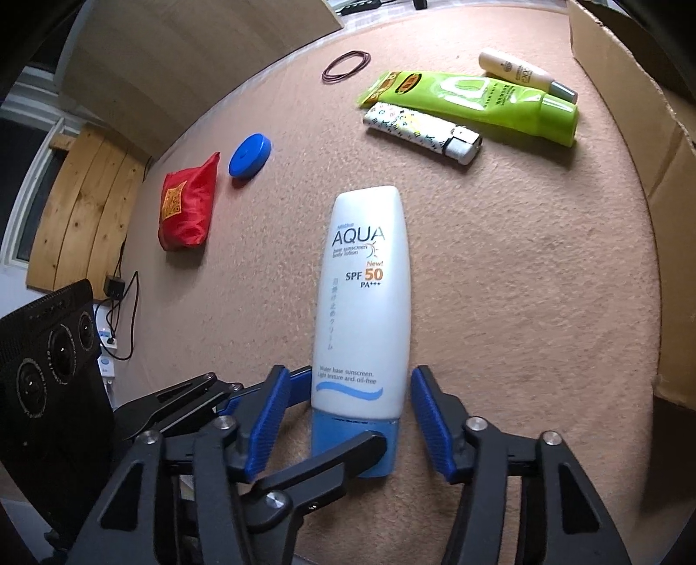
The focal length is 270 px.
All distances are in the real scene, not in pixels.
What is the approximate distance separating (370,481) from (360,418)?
2.12 inches

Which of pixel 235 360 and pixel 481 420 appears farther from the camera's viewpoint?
pixel 235 360

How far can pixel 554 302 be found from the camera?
98 millimetres

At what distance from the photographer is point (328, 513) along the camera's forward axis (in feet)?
0.443

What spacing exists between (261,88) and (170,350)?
36.3 centimetres

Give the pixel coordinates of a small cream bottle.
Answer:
(522, 74)

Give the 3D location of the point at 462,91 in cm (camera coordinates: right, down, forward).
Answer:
(7.1, -13.1, 11.8)

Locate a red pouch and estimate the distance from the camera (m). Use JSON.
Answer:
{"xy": [187, 208], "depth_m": 0.217}

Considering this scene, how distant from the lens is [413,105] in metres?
0.141

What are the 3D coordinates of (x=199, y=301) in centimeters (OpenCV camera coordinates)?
(-14.7, -0.1, 23.5)

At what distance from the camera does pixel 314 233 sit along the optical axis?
173 mm

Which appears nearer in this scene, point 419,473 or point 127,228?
point 419,473

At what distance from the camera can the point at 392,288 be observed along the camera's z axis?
0.117 metres

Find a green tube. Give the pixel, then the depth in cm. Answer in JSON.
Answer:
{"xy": [479, 102], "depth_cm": 11.1}

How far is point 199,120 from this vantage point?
38.2 centimetres

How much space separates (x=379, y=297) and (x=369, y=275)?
0.011 m

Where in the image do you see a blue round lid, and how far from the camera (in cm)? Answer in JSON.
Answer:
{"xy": [250, 155], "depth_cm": 21.2}

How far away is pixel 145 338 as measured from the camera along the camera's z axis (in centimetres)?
31.5

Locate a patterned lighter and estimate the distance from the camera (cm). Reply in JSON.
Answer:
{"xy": [422, 132], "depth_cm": 13.2}

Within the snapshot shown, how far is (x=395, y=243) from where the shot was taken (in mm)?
122

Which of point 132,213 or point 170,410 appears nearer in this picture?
point 170,410

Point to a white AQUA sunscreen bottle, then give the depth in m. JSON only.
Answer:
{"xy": [363, 295], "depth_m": 0.117}

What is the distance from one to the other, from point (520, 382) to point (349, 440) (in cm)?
8.0
